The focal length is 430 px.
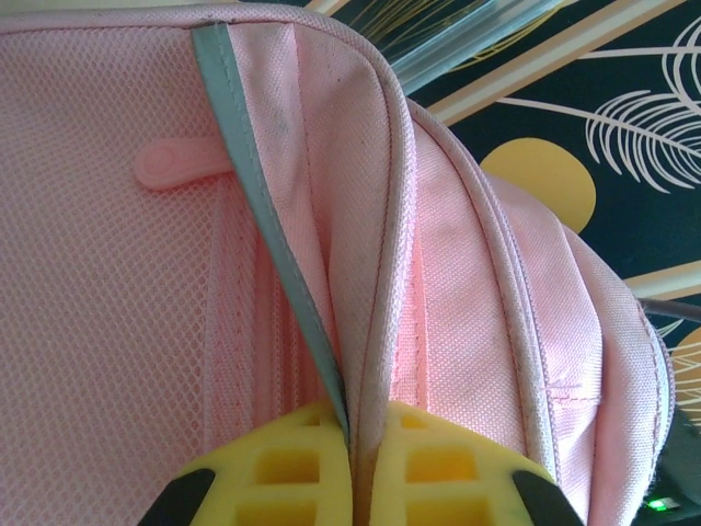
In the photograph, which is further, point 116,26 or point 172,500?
point 116,26

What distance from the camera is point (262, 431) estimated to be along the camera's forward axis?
0.076 meters

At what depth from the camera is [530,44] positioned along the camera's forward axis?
610 millimetres

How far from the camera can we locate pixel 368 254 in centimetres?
8.7

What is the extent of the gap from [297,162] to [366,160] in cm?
1.8

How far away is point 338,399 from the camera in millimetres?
83

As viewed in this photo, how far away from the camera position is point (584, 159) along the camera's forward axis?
0.605 m

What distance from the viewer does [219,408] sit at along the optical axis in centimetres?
9.5

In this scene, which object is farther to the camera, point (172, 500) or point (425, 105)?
point (425, 105)

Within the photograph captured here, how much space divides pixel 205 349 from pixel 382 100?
70mm

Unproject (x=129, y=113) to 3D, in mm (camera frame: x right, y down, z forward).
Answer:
(-57, -40, 113)

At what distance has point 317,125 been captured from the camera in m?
0.107

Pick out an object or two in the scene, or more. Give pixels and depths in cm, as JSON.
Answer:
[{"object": "grey strip", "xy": [268, 230], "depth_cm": 9.0}, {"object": "bag", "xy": [110, 274], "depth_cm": 10.1}]

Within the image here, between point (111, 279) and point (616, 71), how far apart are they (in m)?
0.673

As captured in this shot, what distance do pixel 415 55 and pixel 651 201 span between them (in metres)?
0.393

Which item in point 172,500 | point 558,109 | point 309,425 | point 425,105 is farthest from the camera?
point 425,105

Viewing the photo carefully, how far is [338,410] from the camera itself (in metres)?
0.082

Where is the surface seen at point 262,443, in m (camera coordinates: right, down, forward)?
(-0.014, 0.030, 0.072)
